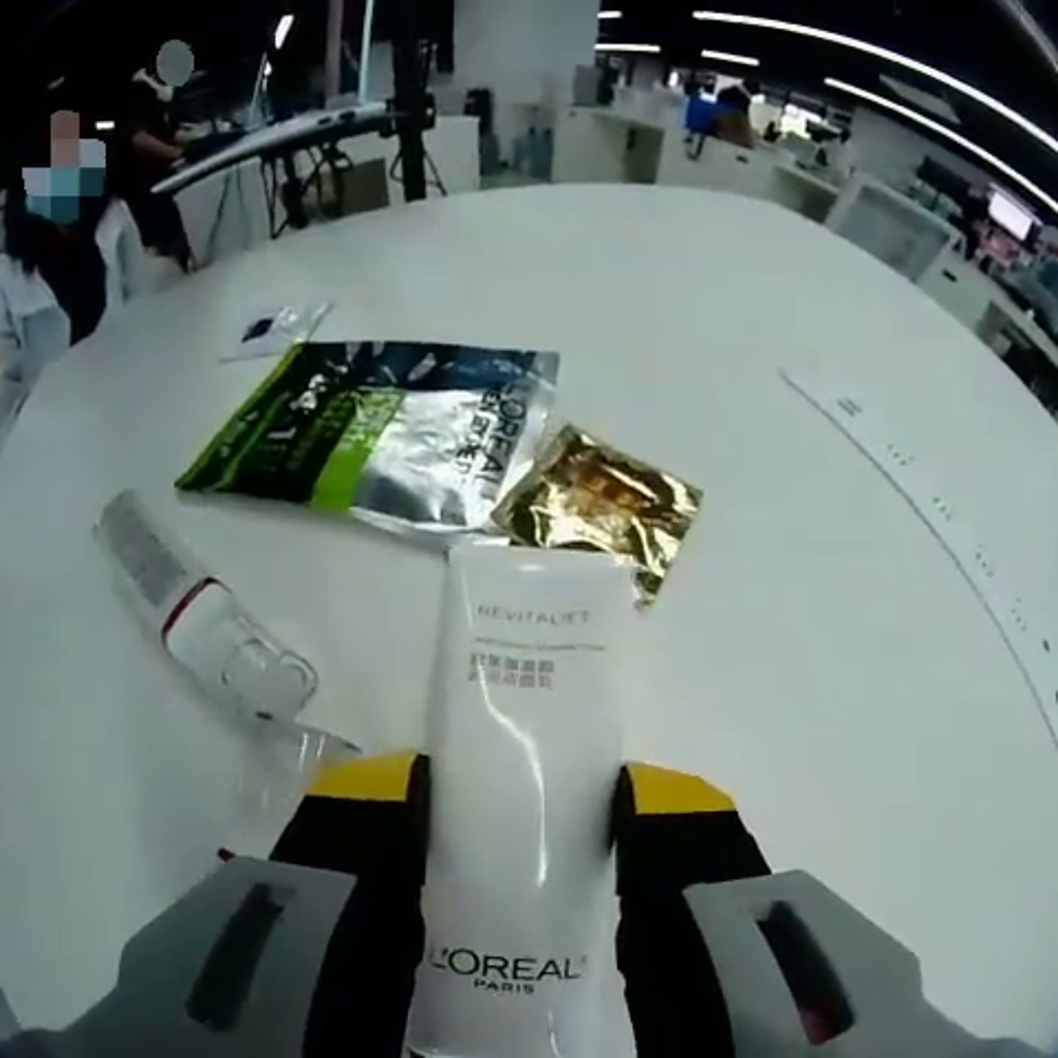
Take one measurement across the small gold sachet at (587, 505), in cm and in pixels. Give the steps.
Physical size ≈ 6.3 cm
Opposite edges: (528, 476), (676, 549)
Apparent size = √((676 − 528)² + (549 − 476)²) = 165 px
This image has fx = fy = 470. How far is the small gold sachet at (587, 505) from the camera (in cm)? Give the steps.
Depth = focal length × physical size ÷ apparent size = 470 × 6.3 ÷ 165 = 17.9 cm
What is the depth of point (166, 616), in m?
0.113
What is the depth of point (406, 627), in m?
0.149
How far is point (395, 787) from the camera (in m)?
0.090
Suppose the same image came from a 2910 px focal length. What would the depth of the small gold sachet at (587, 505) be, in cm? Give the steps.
Depth = focal length × physical size ÷ apparent size = 2910 × 6.3 ÷ 165 = 111.1 cm
